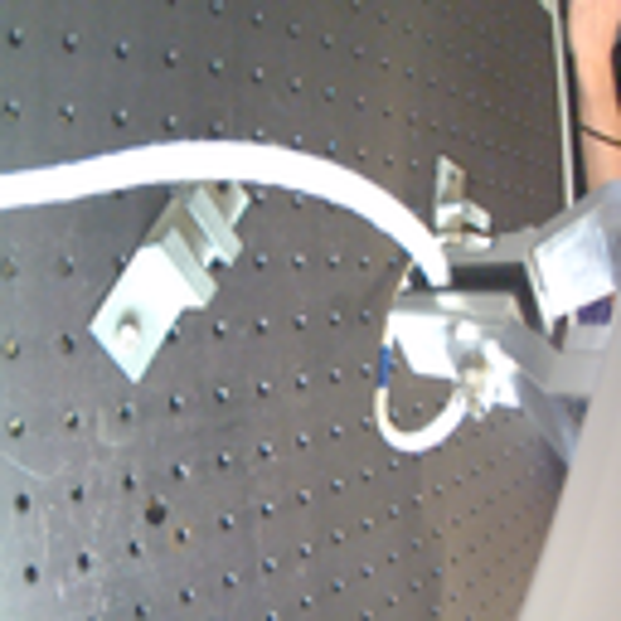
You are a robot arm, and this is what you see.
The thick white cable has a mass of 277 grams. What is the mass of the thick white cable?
277 grams

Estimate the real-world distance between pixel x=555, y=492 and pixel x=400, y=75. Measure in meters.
Approximately 0.359 m.

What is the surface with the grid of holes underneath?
The surface with the grid of holes is under the metal brackets and the thick white cable.

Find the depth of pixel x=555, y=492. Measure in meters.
Approximately 0.483 m.

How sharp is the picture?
The picture is rather blurry and low in resolution, so fine details are soft.

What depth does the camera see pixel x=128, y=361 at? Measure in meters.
Approximately 0.216 m.

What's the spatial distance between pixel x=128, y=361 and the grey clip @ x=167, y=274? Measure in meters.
Approximately 0.034 m.

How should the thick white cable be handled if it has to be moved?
Grip it gently and move it slowly, without bending it sharply or tugging on its end.

